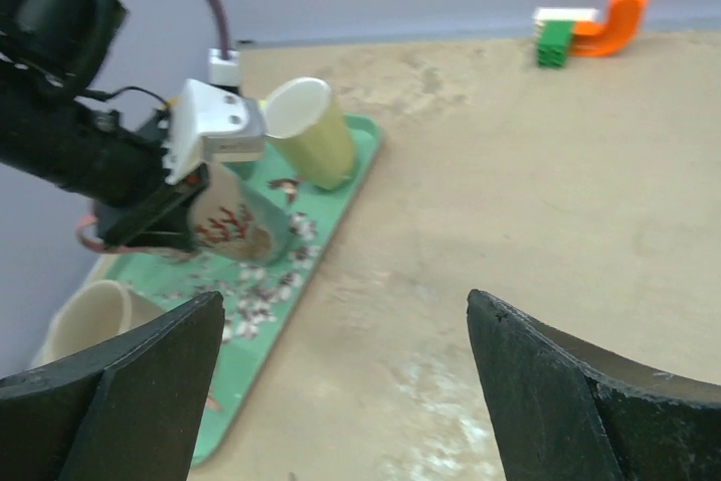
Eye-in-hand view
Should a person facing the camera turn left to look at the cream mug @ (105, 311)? No
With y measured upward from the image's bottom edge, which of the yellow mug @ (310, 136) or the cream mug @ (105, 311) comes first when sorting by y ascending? The cream mug
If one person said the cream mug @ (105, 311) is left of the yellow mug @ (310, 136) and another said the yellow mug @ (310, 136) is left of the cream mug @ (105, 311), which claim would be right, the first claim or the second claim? The first claim
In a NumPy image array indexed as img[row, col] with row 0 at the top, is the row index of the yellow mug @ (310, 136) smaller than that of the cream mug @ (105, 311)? Yes
